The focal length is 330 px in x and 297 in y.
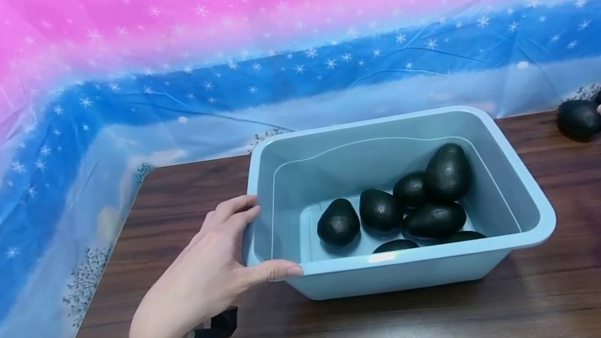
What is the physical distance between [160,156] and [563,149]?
77.5 centimetres

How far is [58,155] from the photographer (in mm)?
564

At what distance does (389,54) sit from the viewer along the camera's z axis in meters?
0.56

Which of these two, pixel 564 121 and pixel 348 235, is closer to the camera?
pixel 348 235

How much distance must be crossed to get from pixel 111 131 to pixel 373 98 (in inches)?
20.27

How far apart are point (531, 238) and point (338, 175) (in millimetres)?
325

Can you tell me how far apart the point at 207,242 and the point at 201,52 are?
1.265 ft

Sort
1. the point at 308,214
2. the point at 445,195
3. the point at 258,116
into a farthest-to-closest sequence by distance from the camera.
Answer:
1. the point at 258,116
2. the point at 308,214
3. the point at 445,195

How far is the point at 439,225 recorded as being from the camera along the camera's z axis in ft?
1.49

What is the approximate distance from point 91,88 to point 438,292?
68.6 centimetres

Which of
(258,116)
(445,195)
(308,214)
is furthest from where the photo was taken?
(258,116)

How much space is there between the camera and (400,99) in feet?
2.05

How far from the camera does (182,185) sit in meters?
0.71

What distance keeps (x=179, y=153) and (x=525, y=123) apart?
69.9 centimetres

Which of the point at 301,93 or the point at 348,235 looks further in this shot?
the point at 301,93

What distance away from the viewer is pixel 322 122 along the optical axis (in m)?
0.66

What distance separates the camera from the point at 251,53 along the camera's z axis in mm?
555

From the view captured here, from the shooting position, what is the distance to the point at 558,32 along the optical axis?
513mm

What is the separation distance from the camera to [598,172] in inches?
20.20

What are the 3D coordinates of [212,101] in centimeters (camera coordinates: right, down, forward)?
(-15.9, -13.6, 62.3)

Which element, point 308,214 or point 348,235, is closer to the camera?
point 348,235

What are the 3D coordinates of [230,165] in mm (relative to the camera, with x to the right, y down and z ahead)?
(-144, -7, 712)

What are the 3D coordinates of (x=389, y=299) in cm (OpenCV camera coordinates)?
(12.6, 20.5, 46.2)
